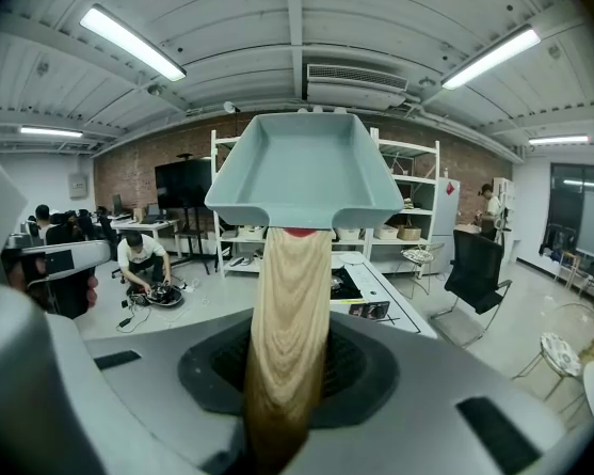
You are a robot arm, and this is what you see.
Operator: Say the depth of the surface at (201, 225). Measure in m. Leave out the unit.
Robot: 2.717
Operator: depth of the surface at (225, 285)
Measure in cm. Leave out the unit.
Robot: 204.1
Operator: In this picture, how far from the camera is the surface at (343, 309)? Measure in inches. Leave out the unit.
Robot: 18.7
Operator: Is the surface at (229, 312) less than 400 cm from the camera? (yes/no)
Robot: yes
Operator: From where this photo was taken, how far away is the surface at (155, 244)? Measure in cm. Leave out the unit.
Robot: 161.9
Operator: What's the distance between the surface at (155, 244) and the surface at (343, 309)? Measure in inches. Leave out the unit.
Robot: 88.2
